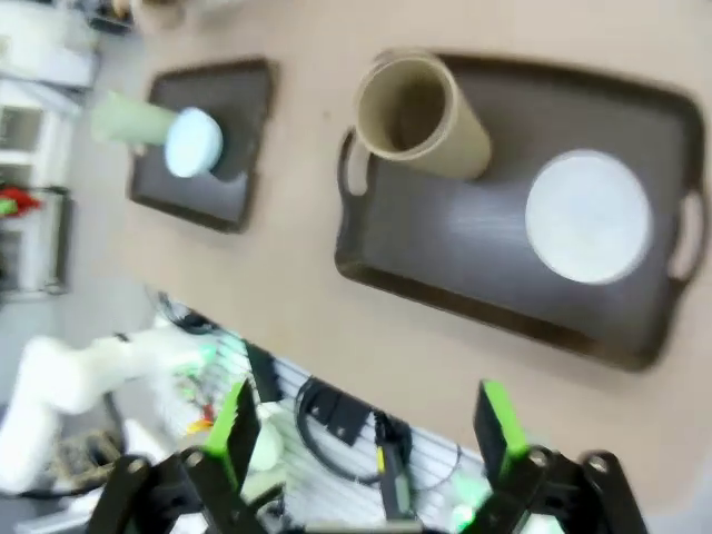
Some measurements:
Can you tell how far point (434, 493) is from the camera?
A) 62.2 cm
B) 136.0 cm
A

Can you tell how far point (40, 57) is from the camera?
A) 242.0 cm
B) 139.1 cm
A

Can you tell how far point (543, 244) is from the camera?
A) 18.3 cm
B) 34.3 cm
B

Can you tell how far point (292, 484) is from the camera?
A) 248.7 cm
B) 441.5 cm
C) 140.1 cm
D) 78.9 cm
D

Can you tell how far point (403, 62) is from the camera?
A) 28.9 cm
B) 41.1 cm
A

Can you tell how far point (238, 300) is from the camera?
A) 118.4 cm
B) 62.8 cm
B

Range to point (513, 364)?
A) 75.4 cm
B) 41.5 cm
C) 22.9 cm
B

